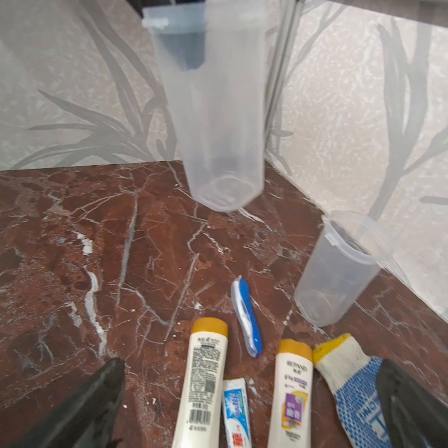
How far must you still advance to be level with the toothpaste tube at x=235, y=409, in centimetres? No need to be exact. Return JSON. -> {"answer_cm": 9}
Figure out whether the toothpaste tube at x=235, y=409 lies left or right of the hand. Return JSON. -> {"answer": "left"}
